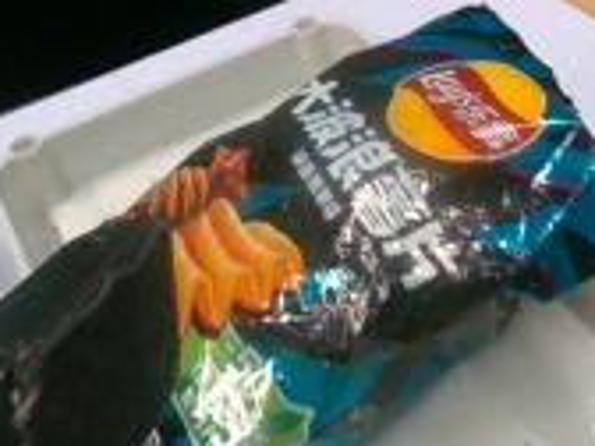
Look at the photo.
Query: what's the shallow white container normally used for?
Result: it's used for holding or carrying things so they stay in one place.
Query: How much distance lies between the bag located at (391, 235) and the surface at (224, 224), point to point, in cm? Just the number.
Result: 6.7
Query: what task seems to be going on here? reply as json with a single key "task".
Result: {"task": "picking up or placing a bag of potato chips"}
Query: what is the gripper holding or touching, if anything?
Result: the dark shape at the lower left looks like a gripper finger up against the bag of lay's chips, though it's hard to tell if it's gripping it.
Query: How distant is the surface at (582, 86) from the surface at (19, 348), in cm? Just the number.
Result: 40.1
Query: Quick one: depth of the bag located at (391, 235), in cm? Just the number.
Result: 25.1
